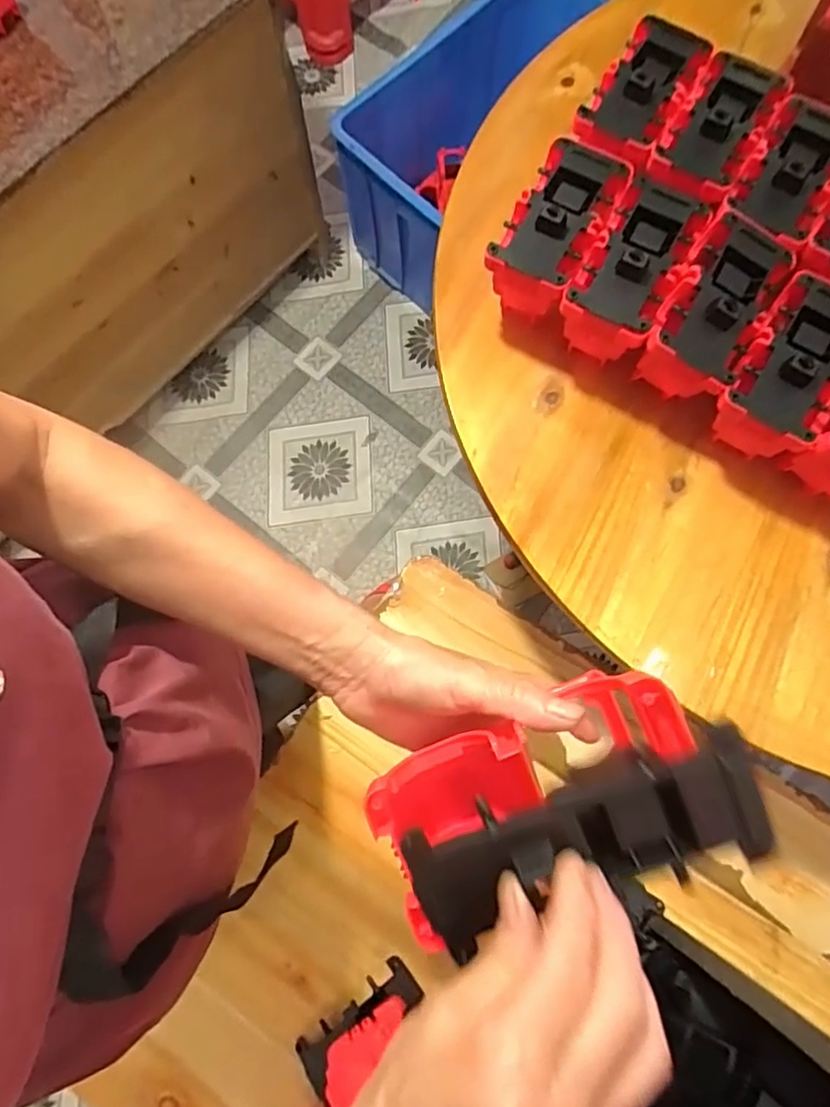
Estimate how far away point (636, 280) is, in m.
0.543
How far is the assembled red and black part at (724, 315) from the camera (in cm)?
57.0
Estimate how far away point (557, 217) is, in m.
0.545
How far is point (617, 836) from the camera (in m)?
0.247
